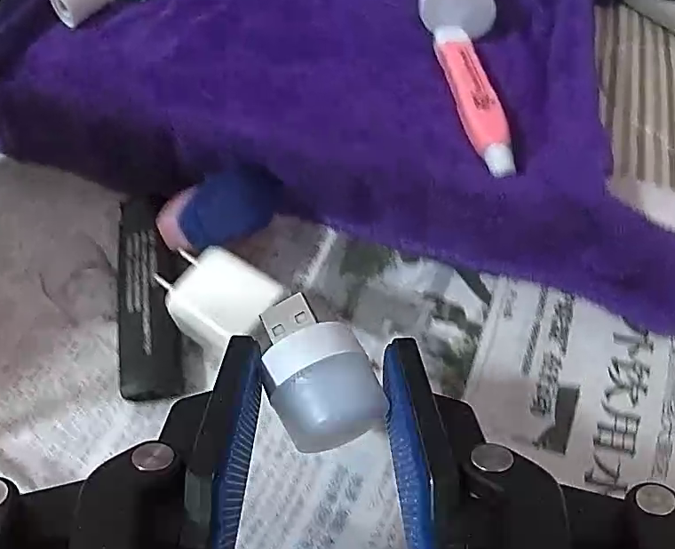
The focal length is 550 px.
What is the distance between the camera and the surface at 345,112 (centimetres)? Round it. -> 22
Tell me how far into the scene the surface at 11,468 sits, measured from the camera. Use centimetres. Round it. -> 15
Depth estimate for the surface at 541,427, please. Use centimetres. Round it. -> 15
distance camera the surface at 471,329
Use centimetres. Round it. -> 17
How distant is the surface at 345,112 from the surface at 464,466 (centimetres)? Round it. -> 17
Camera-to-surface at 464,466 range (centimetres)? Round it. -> 8
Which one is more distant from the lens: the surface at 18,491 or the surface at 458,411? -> surface at 458,411
